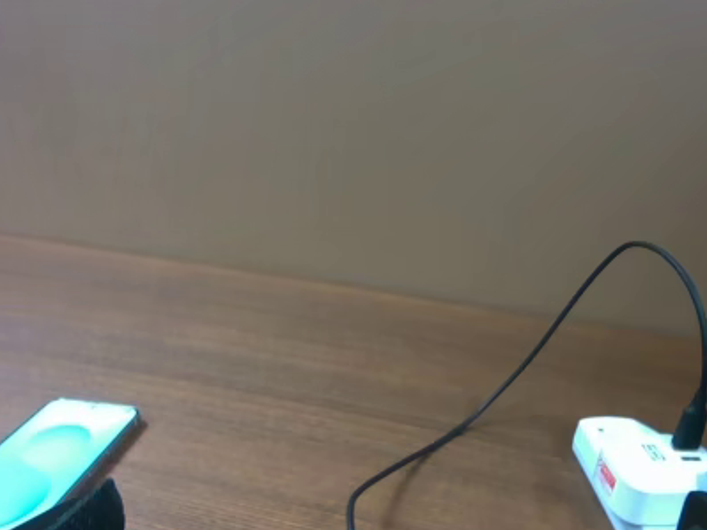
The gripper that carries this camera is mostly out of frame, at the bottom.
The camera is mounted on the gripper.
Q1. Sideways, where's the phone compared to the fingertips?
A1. Left by 219 mm

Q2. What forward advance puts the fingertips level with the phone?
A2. ~195 mm

